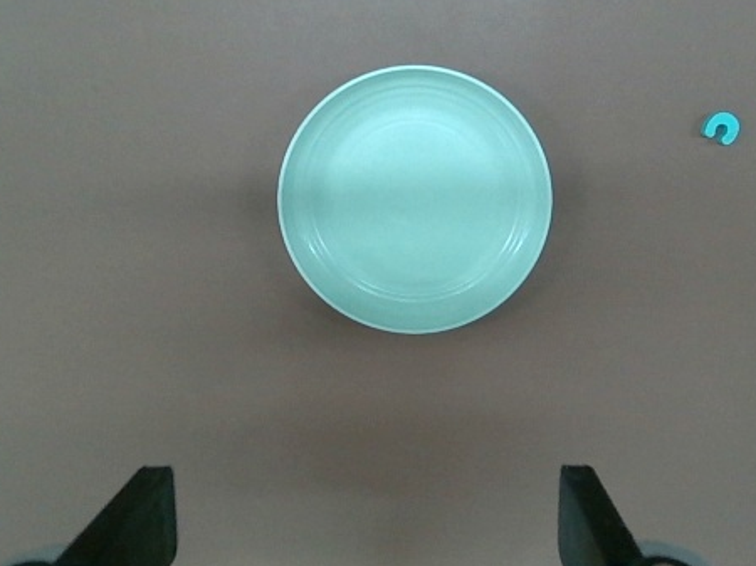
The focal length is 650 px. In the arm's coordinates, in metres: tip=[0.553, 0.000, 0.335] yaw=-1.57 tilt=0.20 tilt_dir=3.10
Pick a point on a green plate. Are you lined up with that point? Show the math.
Green plate: at (415, 195)
Where the gripper would land: (398, 190)
Offset right in the image ~ 0.012 m
Offset up in the image ~ -0.004 m
Image right, in the arm's axes = (cos(yaw), sin(yaw)) = (cos(-1.57), sin(-1.57)) = (0.001, -1.000)
Image up, in the arm's axes = (-sin(yaw), cos(yaw)) = (1.000, 0.001)
Move = offset right * image right + offset up * image up = 0.012 * (0.001, -1.000) + (-0.004) * (1.000, 0.001) = (-0.004, -0.012) m
Target = tip + move = (0.553, 0.000) + (-0.004, -0.012) = (0.549, -0.012) m
Distance to move = sqrt((-0.004)**2 + (-0.012)**2) = 0.013 m
Lined up (within 0.02 m)? 0.013 < 0.02, so yes
